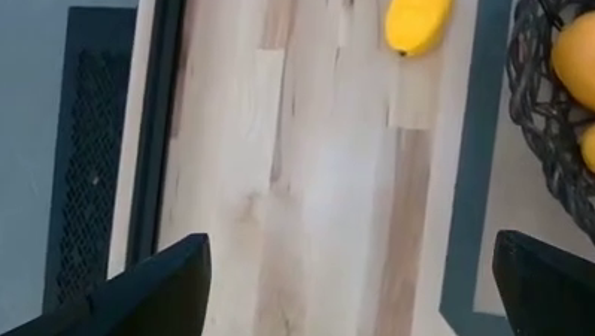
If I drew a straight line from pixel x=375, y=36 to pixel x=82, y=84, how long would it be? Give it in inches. 20.7
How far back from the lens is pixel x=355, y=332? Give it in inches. 15.7
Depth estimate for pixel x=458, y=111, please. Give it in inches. 15.3
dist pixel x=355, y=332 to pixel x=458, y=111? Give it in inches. 7.9
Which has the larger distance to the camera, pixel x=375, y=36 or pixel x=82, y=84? pixel x=82, y=84
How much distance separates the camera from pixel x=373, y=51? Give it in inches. 15.9
